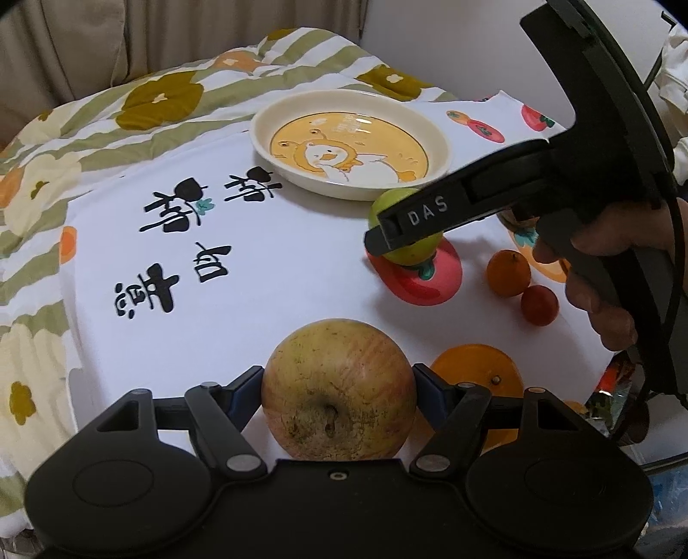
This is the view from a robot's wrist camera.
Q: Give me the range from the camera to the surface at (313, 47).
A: 86.3 centimeters
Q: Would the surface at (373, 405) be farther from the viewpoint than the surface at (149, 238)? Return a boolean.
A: false
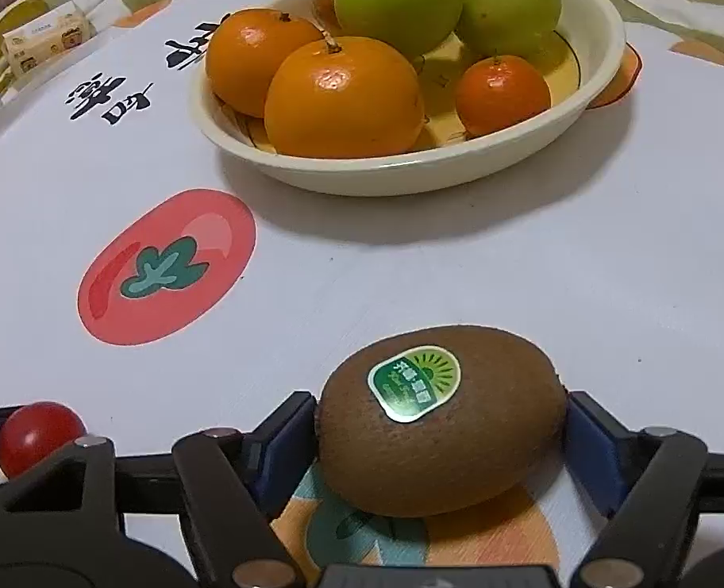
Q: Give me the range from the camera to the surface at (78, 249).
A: 26.2 centimeters
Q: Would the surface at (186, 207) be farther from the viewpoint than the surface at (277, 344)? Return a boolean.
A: true
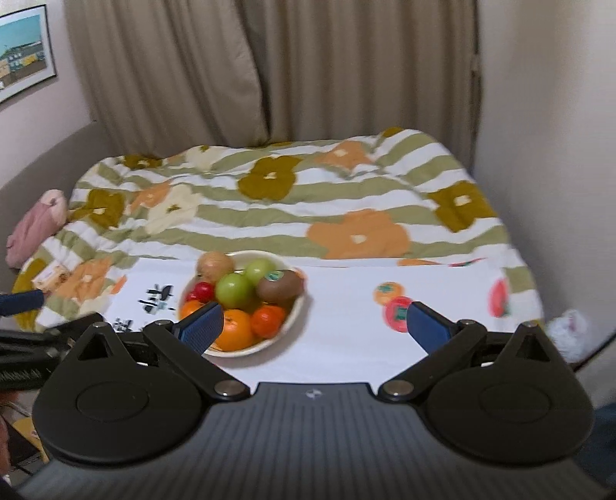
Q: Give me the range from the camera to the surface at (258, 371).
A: 35.0 centimeters
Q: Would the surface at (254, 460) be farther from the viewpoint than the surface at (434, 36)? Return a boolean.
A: false
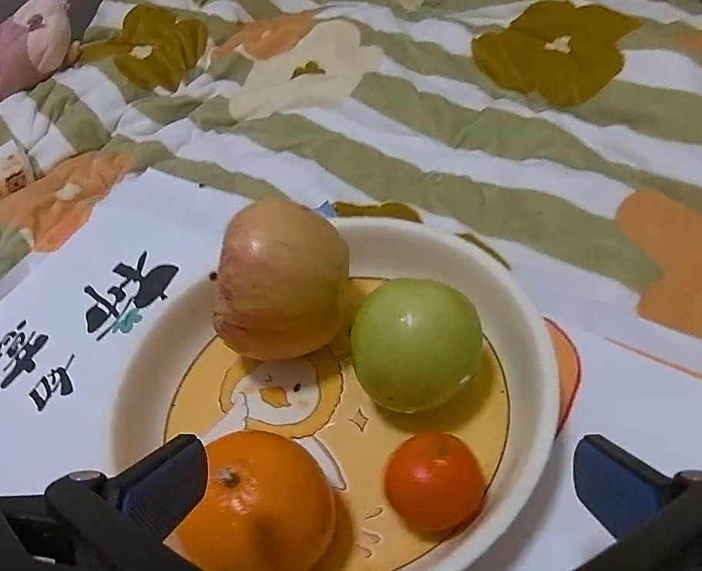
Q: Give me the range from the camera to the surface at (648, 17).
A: 83.5 centimeters
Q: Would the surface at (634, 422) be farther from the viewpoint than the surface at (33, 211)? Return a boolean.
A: false
